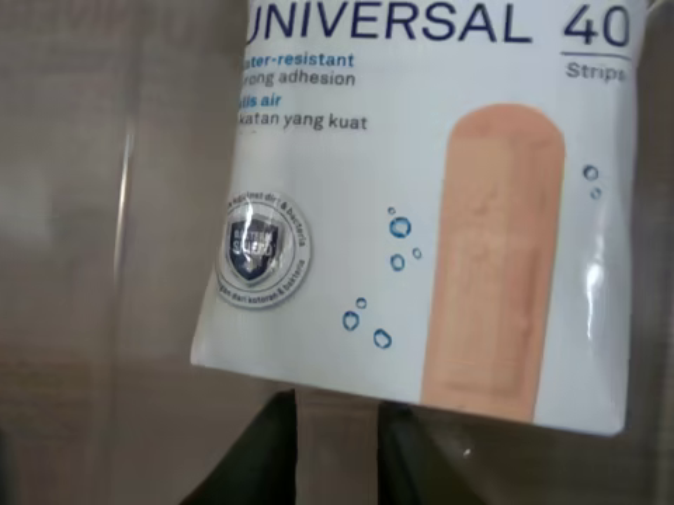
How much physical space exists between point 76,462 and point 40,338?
0.042m

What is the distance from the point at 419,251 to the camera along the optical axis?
0.262ft

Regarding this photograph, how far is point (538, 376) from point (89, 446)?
0.456ft

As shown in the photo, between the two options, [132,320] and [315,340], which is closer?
[315,340]

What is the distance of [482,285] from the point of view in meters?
0.078

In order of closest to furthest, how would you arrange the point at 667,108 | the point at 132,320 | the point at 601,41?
the point at 601,41, the point at 667,108, the point at 132,320

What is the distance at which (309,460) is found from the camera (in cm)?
13.3

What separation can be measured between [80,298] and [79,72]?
2.87 inches

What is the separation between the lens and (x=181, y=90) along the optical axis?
14.1 centimetres

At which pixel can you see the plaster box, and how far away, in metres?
(424,211), 0.079 metres

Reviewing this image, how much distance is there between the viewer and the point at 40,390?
14.8 centimetres

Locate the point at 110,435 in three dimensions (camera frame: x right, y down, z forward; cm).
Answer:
(-7.2, 5.8, 14.4)

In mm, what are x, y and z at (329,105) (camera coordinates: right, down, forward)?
(-1, -27, 83)

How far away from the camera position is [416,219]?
0.261ft

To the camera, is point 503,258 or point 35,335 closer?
point 503,258

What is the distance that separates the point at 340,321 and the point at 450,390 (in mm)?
23

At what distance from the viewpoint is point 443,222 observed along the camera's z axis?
0.078m

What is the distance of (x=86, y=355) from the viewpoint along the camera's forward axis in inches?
5.73
